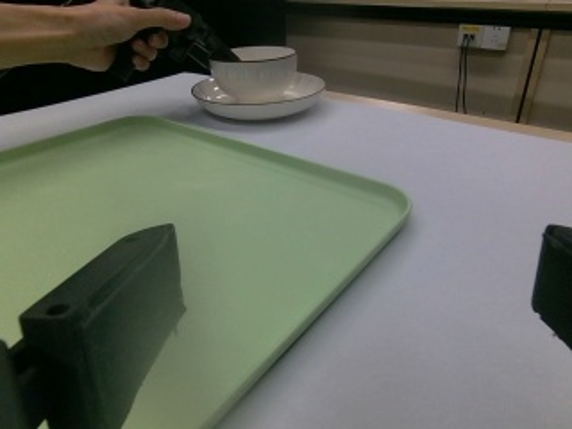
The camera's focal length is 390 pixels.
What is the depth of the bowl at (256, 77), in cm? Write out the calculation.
Real size ~ 10.6 cm
Edges: (211, 74), (295, 74)
Size in pixels = 295 - 211 = 84 px
Distance from the camera = focal length * real size / size in pixels = 390 * 10.6 / 84 = 49.2 cm
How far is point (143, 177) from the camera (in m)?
0.348
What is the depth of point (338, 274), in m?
0.237
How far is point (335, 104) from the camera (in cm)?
52.9
